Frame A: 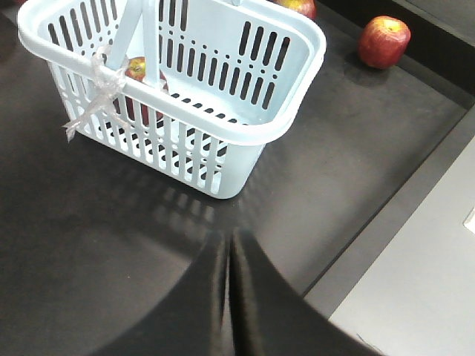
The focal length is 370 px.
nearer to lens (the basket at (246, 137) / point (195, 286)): point (195, 286)
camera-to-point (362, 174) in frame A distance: 18.8 inches
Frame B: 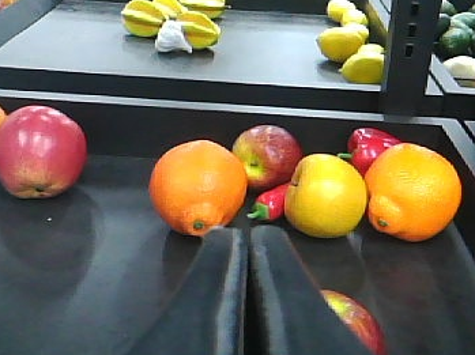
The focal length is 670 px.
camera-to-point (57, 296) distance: 23.2 inches
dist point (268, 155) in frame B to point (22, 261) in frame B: 10.6 inches
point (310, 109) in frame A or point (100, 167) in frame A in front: point (100, 167) in frame A
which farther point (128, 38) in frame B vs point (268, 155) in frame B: point (128, 38) in frame B
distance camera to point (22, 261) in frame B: 24.8 inches
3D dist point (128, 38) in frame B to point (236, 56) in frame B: 9.0 inches
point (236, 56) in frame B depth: 48.2 inches
